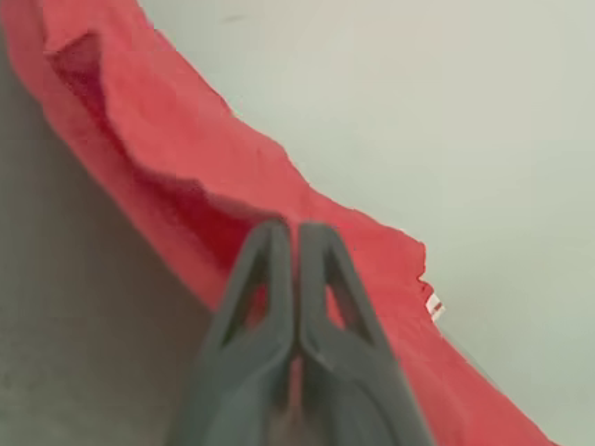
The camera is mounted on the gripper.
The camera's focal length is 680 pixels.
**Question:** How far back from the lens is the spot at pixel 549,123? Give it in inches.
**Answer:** Approximately 25.5 inches.

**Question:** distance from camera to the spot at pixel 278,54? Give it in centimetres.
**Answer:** 54.8 centimetres or so.

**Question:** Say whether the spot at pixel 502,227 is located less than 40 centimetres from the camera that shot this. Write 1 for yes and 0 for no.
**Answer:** 0

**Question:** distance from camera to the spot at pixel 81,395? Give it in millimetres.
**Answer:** 187 millimetres, roughly.

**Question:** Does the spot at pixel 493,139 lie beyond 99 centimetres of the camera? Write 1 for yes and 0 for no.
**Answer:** 0

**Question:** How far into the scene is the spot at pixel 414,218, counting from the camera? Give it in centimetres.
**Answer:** Roughly 70.4 centimetres.

